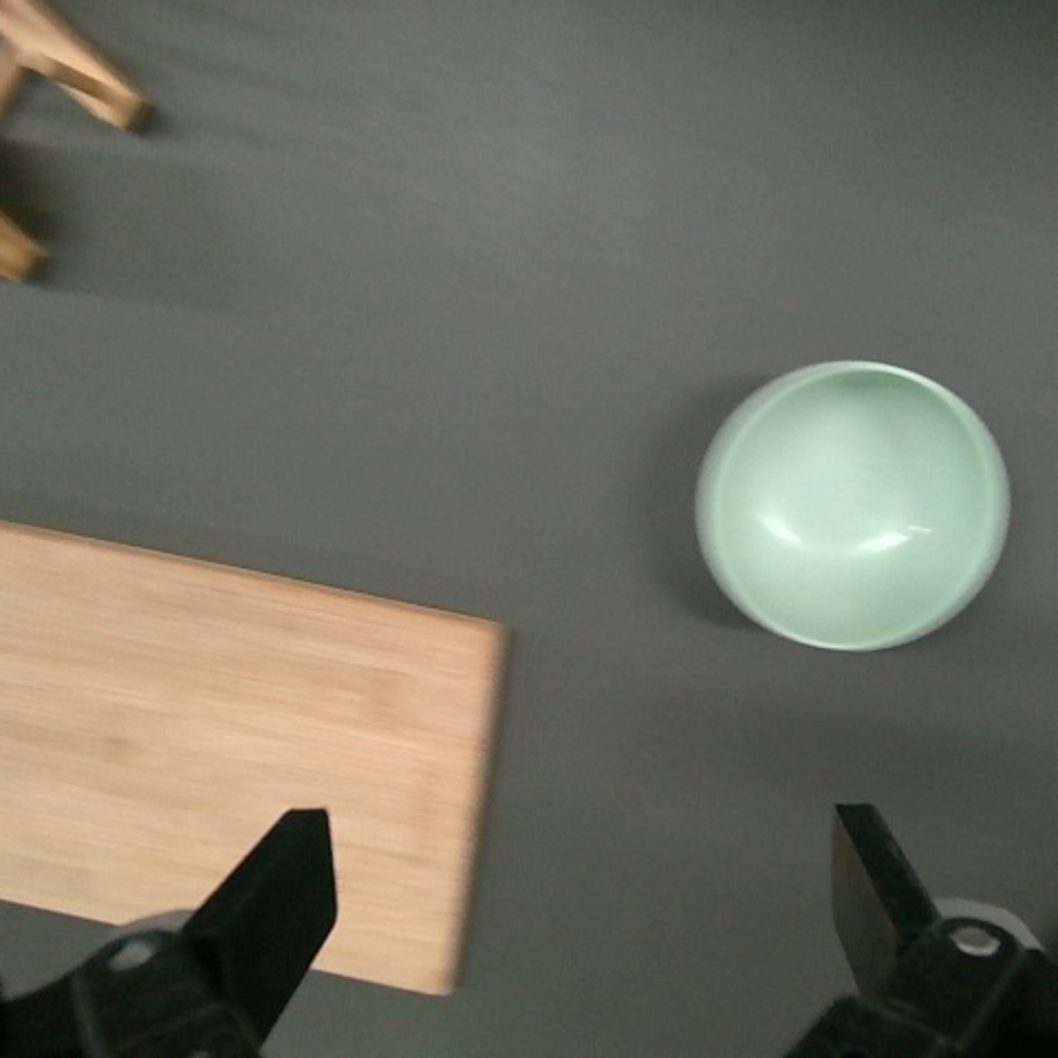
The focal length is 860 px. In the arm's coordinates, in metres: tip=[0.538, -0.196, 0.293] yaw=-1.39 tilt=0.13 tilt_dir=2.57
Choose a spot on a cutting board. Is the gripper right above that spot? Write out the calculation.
Cutting board: at (139, 704)
Spot straight below the gripper: (668, 553)
Gap right in the image ~ -0.306 m
Gap up in the image ~ -0.086 m
Image right, in the arm's axes = (cos(yaw), sin(yaw)) = (cos(-1.39), sin(-1.39)) = (0.180, -0.984)
Image up, in the arm's axes = (-sin(yaw), cos(yaw)) = (0.984, 0.180)
Move = gap right * image right + gap up * image up = -0.306 * (0.180, -0.984) + (-0.086) * (0.984, 0.180) = (-0.140, 0.286) m
Goal = tip + move = (0.538, -0.196) + (-0.140, 0.286) = (0.398, 0.090) m
Distance to move = sqrt((-0.140)**2 + 0.286**2) = 0.318 m
Lined up (within 0.02 m)? 0.318 >= 0.02, so no
